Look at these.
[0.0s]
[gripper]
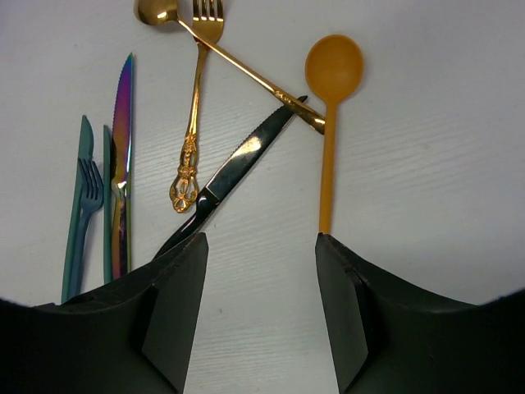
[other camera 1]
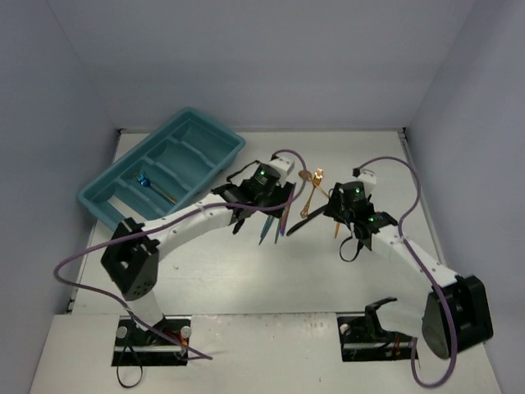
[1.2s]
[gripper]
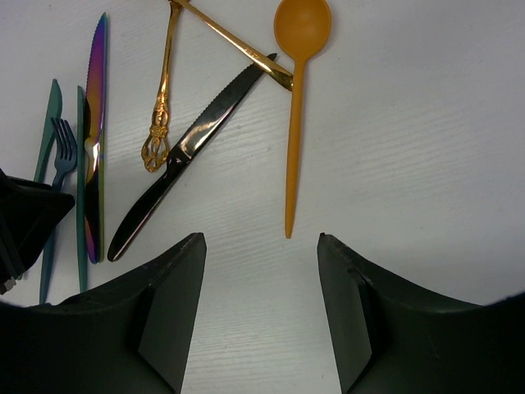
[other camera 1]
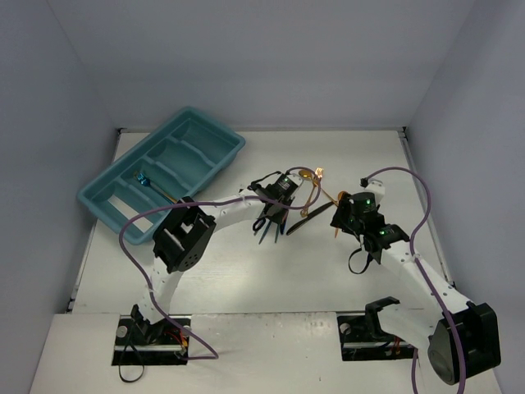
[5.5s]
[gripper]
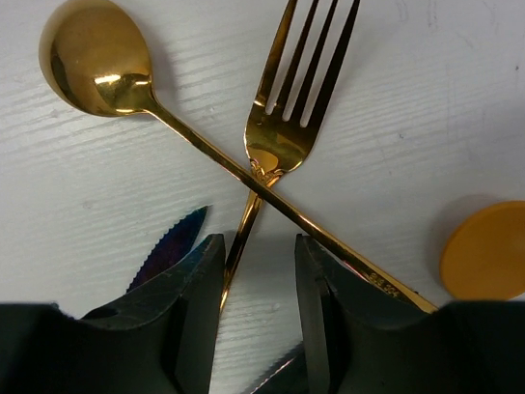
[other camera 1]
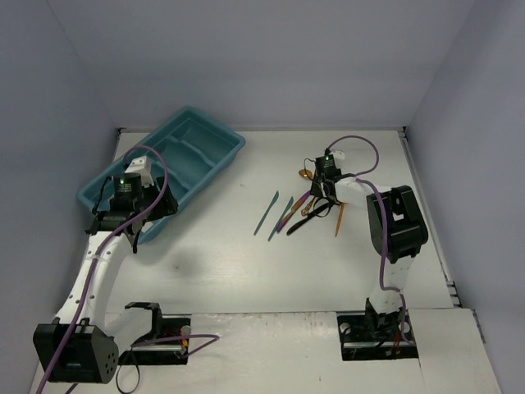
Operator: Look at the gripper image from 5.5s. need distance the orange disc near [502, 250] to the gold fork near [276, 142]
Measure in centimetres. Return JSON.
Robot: {"result_cm": 9.1}
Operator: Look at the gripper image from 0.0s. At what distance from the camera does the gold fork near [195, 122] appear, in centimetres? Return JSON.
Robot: {"result_cm": 26.3}
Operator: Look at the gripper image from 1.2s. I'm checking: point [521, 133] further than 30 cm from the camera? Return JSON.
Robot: {"result": false}
